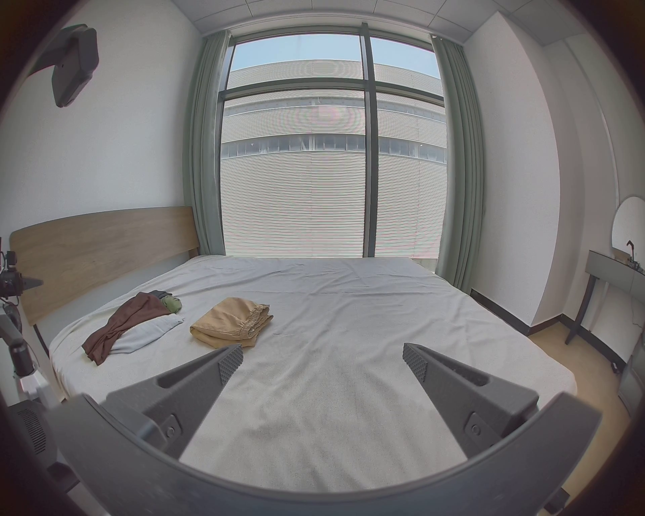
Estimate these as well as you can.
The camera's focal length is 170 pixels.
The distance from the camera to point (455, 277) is 140.2 centimetres.
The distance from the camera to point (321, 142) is 137.8 centimetres.
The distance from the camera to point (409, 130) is 125.9 centimetres.
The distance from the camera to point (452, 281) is 141.1 centimetres.
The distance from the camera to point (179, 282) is 86.8 centimetres.
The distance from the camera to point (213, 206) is 136.4 centimetres.
